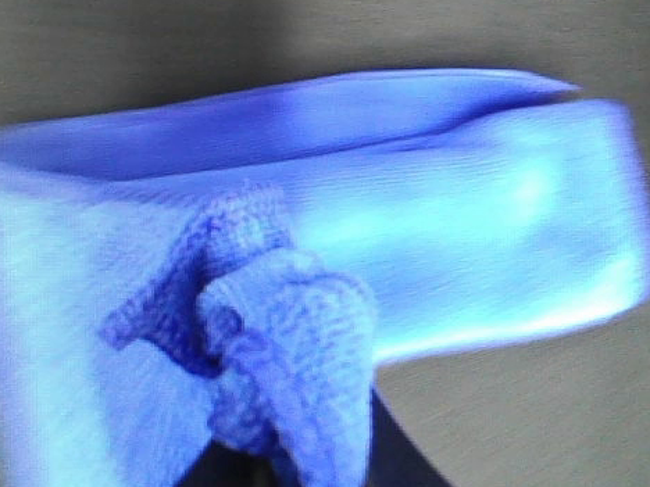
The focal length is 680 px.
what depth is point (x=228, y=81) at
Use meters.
0.209 meters

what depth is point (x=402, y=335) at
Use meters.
0.215 meters

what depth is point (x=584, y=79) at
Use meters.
0.252 meters

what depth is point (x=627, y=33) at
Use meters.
0.256 meters

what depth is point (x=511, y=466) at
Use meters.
0.272 meters

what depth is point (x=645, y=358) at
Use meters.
0.285 meters

